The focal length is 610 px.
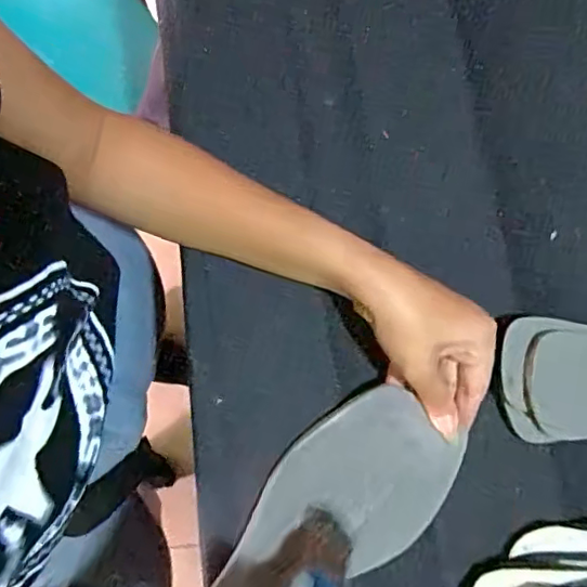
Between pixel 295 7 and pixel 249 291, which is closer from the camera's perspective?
pixel 249 291

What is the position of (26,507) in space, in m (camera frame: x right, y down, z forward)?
(-0.130, 0.103, 0.295)

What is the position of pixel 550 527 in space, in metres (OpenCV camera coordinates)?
(0.154, 0.141, 0.414)

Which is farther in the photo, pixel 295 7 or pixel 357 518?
pixel 295 7

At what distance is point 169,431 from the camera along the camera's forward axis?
48.10 inches

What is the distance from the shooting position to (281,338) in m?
0.406

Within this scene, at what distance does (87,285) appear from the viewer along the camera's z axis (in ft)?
1.016

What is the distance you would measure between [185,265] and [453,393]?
183 millimetres

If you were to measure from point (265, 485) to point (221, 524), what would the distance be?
0.115 ft

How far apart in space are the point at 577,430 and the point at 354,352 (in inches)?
5.36

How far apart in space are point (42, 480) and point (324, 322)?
191 mm

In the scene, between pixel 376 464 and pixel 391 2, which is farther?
pixel 391 2

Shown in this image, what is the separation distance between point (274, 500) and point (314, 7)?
42.0 cm

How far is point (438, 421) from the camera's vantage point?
1.289 ft

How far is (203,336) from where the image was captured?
402 millimetres

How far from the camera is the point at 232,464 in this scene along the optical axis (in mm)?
395

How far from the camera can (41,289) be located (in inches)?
9.45

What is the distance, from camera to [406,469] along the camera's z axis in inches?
15.80

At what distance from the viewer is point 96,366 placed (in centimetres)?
34.4

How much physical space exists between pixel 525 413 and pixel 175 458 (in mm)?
952

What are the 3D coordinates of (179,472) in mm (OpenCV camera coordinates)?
(-232, 352, 1241)
